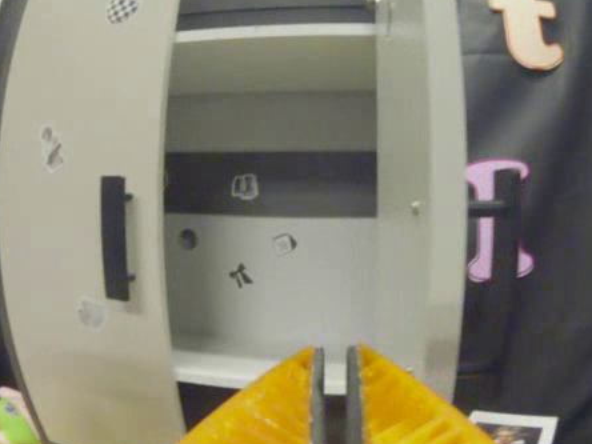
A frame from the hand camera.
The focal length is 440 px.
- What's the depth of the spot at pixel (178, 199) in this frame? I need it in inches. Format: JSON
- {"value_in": 27.6}
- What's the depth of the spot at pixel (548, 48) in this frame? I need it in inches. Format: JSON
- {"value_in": 33.1}
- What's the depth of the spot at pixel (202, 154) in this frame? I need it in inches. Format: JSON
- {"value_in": 27.0}
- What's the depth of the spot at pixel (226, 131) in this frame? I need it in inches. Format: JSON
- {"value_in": 26.5}
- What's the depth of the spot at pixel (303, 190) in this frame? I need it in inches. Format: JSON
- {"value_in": 26.1}
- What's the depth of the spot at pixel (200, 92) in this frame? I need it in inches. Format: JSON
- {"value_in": 25.6}
